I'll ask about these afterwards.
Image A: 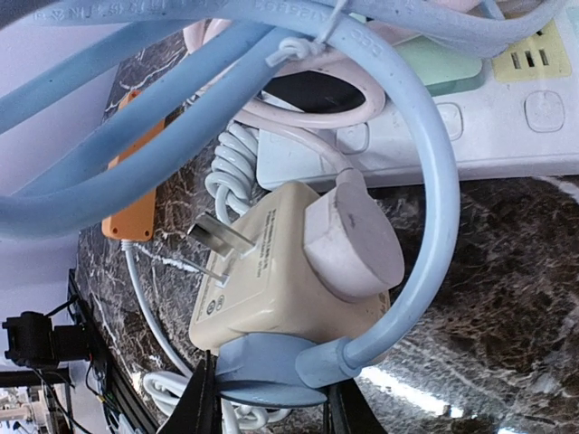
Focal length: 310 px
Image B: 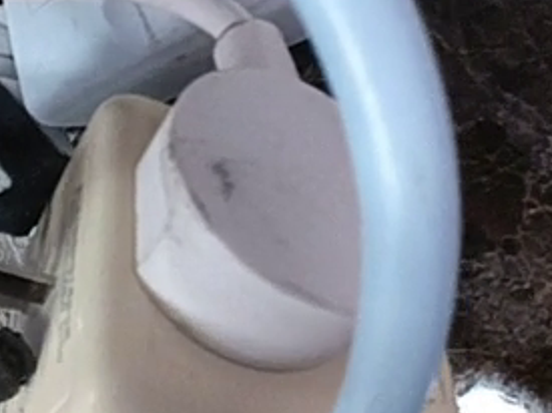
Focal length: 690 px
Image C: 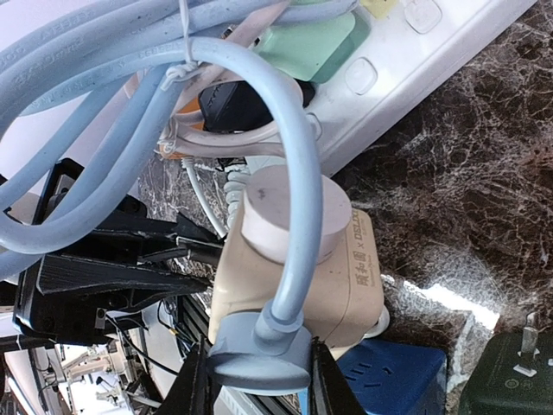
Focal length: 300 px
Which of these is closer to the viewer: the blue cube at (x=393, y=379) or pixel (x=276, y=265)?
pixel (x=276, y=265)
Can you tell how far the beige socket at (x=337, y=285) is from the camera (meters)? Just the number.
0.091
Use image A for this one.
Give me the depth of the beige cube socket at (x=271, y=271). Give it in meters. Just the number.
0.080
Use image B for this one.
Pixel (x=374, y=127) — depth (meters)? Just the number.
0.044
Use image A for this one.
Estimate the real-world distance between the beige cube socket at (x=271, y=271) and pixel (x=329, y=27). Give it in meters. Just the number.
0.060
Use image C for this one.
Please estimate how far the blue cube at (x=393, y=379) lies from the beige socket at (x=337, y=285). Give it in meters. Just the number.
0.073
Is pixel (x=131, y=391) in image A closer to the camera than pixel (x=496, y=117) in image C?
No.
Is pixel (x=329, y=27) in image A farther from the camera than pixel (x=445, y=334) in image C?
No.
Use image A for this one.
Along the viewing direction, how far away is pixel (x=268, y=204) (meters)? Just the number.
0.104
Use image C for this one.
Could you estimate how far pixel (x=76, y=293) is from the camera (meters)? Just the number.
0.111
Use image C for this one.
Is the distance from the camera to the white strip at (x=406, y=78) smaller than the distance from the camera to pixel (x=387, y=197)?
Yes.
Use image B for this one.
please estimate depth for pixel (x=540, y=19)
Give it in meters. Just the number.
0.115
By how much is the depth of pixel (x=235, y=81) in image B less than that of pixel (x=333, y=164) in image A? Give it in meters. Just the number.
0.041
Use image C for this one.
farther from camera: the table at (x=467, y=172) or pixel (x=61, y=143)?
table at (x=467, y=172)
